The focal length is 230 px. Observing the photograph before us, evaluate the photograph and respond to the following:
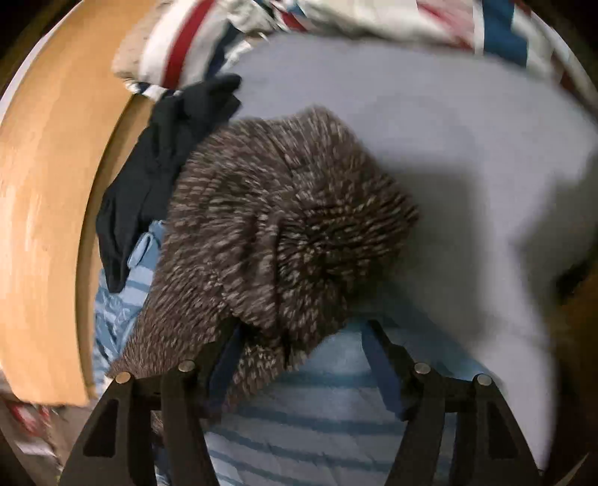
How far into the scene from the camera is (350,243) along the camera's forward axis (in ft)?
0.326

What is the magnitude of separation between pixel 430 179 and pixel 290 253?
9.6cm

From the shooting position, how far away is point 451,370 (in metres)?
0.097

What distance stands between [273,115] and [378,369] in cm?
22.5

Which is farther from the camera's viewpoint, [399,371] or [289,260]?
[289,260]

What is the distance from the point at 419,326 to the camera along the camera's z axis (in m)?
0.113

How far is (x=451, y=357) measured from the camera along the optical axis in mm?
99

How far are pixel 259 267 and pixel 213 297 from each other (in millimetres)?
35

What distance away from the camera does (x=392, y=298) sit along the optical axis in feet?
0.403

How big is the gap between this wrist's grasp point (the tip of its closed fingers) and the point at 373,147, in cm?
12.1

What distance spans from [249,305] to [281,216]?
44 millimetres

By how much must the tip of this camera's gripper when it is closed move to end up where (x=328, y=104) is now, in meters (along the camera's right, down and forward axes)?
(0.025, -0.163, 0.034)

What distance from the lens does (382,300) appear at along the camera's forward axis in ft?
0.410

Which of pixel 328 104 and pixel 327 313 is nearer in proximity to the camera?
pixel 327 313

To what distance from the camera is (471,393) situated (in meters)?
0.055

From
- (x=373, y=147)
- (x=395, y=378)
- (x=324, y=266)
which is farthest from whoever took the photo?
(x=373, y=147)

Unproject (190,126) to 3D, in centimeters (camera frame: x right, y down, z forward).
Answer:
(-14.1, -16.8, 24.5)

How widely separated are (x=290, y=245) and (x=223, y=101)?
0.855 ft

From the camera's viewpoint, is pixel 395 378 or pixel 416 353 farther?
pixel 416 353

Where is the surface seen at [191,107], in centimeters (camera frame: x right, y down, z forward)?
(-14.4, -19.8, 24.1)

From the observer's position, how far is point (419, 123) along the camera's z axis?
0.121 m

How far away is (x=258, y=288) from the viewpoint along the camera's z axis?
0.103 m

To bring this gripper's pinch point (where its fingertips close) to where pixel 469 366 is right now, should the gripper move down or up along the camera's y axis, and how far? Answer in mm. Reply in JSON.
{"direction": "down", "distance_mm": 27}

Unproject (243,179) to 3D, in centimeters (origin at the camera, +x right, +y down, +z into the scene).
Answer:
(-2.9, -4.0, 11.7)

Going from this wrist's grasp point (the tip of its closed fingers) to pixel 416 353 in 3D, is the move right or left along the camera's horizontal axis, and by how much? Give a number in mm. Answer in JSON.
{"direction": "right", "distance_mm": 66}

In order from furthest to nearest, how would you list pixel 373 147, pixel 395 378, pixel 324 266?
pixel 373 147, pixel 324 266, pixel 395 378

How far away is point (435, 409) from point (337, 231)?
3.15 inches
